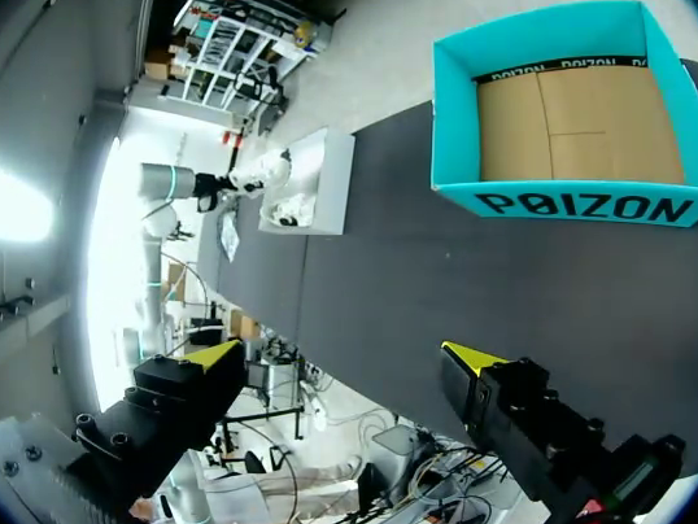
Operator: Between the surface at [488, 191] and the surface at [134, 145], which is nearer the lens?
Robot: surface at [488, 191]
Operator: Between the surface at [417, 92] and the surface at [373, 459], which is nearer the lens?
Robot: surface at [373, 459]
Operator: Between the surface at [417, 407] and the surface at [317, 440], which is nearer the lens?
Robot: surface at [417, 407]
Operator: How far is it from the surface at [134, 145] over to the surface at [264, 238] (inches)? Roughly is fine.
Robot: 181
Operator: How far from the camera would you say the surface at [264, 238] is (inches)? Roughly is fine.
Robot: 47
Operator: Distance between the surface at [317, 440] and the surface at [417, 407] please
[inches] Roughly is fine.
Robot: 80
